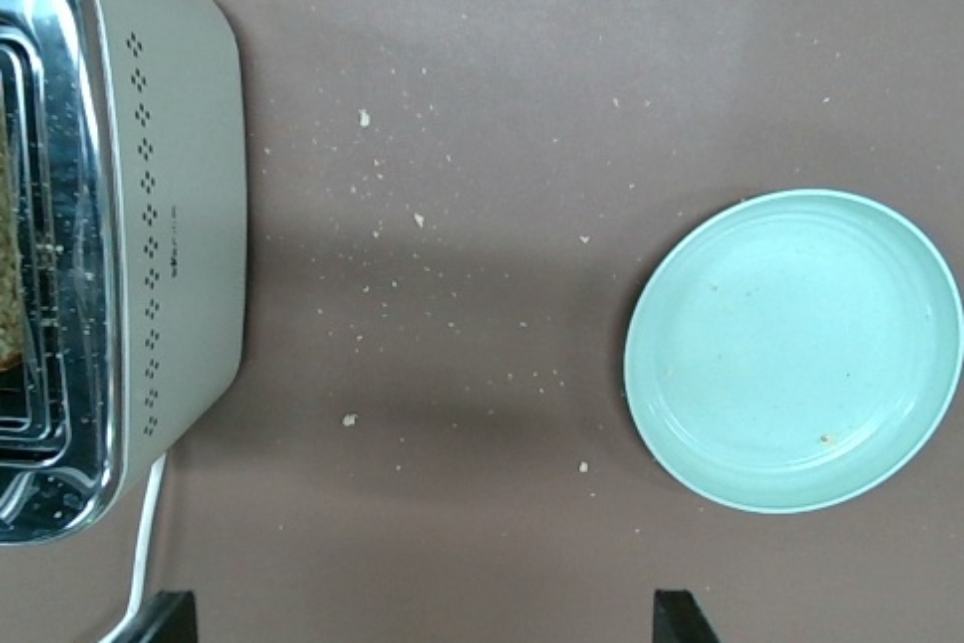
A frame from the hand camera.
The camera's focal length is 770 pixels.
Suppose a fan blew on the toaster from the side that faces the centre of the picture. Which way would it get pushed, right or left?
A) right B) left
B

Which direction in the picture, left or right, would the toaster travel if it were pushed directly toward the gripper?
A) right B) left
A

